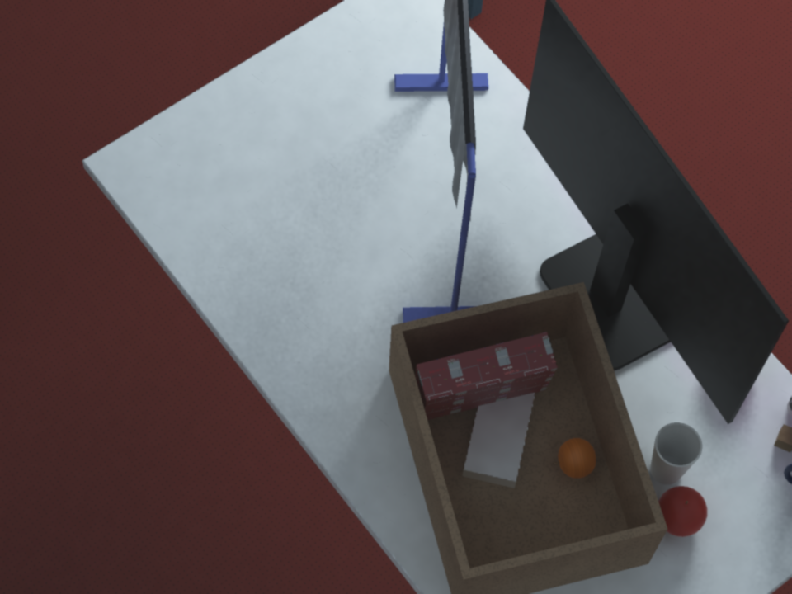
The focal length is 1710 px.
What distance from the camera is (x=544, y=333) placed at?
250.6 cm

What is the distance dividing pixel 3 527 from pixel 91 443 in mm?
237

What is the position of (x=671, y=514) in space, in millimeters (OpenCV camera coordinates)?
(410, 323, 2533)

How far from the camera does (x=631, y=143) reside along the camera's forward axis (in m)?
2.405

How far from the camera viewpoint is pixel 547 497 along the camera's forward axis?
8.538ft

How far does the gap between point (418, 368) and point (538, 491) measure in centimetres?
29.2

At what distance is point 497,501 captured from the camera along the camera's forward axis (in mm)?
2597

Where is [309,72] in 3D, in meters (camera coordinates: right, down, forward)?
(-0.148, -0.385, 2.924)

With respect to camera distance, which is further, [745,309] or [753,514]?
[753,514]

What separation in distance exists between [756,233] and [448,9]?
4.406 feet

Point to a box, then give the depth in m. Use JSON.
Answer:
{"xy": [498, 440], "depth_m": 2.607}

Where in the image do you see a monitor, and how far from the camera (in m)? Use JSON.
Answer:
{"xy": [643, 229], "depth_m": 2.492}

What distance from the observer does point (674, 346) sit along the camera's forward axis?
260.4 cm

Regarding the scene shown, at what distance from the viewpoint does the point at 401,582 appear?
332.4cm

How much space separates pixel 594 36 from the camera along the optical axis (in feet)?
12.750

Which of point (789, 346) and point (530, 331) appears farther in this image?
point (789, 346)

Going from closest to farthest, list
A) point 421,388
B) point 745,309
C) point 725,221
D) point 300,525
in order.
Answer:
point 745,309 → point 421,388 → point 300,525 → point 725,221

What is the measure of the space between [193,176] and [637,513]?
92.2 cm

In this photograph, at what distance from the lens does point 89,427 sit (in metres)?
3.445
